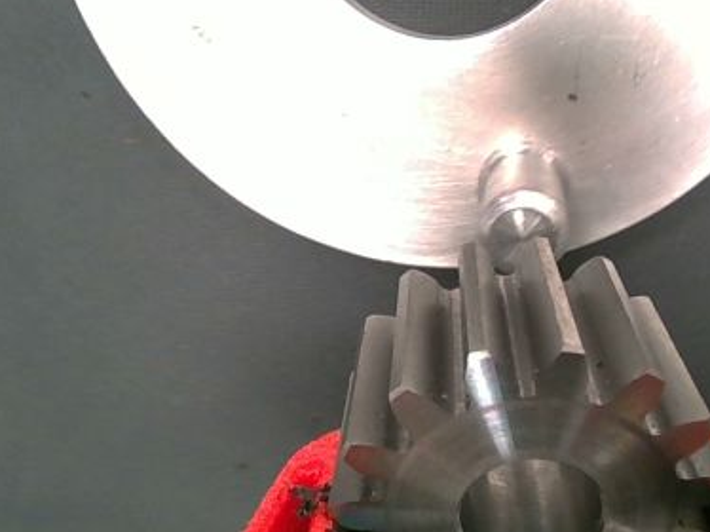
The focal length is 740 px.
nearest to cam (the spot at <650, 437>|the spot at <238, 156>) = the spot at <650, 437>
the free carrier pin located at <517, 194>/the spot at <114, 80> farther from lens = the spot at <114, 80>
estimated depth of the spot at <494, 103> = 13.5 centimetres
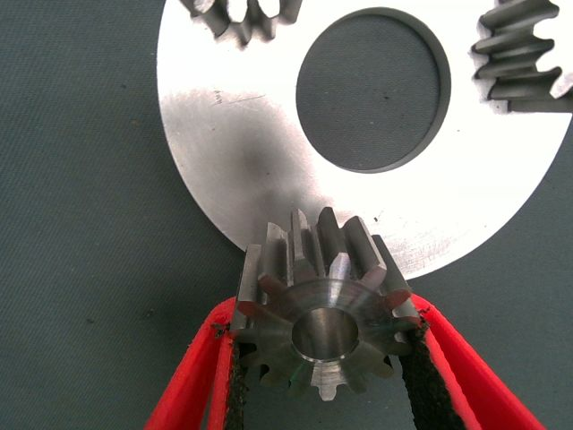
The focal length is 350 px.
estimated depth of the spot at <53, 75> = 11.7 centimetres
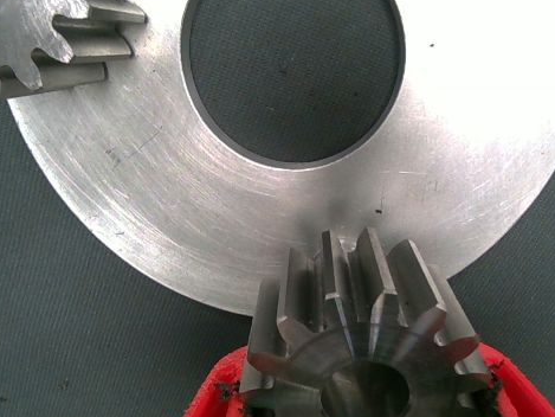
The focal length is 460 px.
estimated depth of the spot at <330, 220> = 12.2 centimetres
